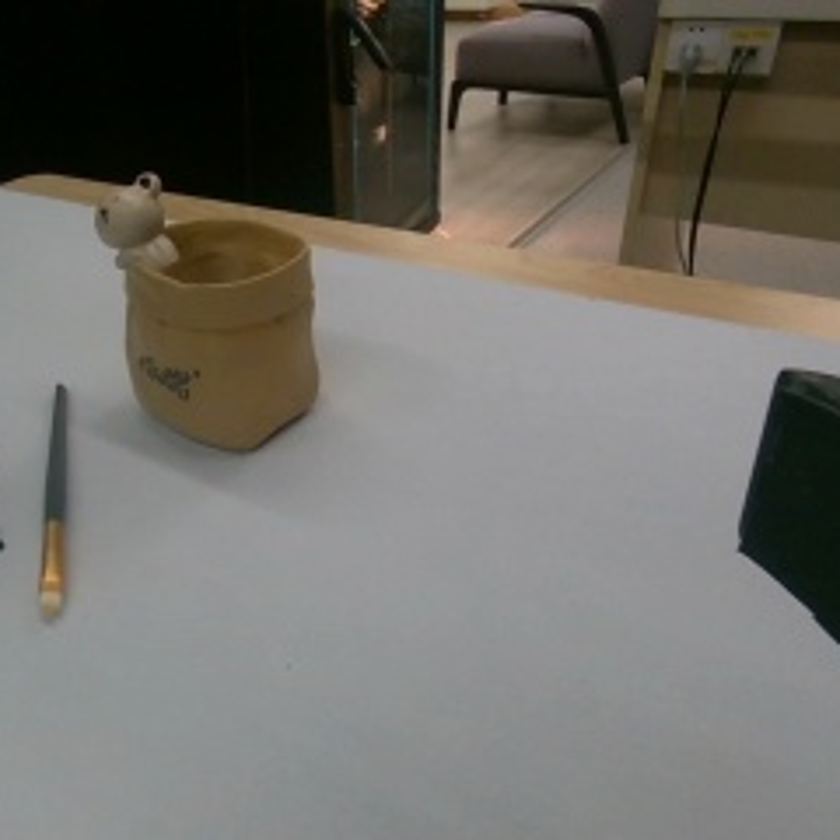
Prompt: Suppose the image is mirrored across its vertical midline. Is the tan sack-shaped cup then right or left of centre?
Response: Right.

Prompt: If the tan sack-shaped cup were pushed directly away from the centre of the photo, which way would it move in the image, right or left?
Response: Left.

